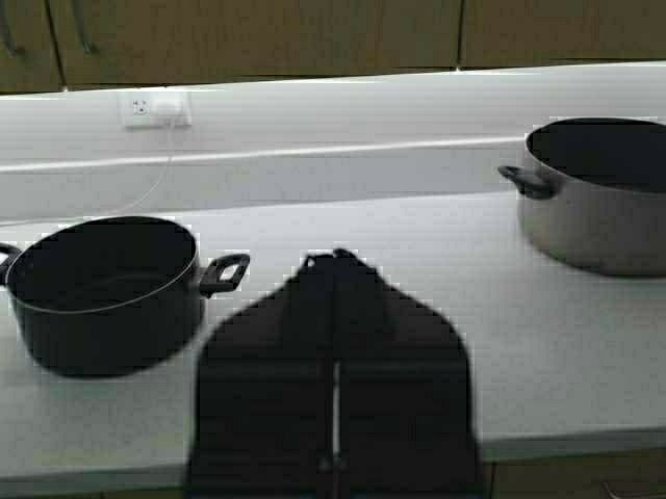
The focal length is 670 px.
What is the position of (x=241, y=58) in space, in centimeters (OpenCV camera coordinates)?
(-11.8, -17.2, 65.3)

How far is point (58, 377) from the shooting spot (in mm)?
726

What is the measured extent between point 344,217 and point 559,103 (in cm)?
37.6

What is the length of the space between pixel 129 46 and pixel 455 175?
1.885 ft

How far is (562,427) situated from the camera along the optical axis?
0.653 m

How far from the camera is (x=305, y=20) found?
0.641 meters

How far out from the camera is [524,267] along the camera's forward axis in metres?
0.907

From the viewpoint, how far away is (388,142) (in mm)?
1049

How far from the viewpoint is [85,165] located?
1041 millimetres

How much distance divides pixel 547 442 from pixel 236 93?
661mm

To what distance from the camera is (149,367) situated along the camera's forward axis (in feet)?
2.403

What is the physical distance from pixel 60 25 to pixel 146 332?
31.2 cm

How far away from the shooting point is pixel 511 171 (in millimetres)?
919

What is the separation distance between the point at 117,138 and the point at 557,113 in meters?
0.687

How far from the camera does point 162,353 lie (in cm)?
71.4

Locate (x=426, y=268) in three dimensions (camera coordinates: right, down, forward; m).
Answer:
(0.087, 0.049, 0.907)

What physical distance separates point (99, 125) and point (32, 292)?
1.140 feet

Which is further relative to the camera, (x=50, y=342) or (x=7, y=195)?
(x=7, y=195)

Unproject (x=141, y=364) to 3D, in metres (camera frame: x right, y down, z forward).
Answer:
(-0.236, 0.141, 0.709)

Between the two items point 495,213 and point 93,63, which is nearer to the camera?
point 93,63
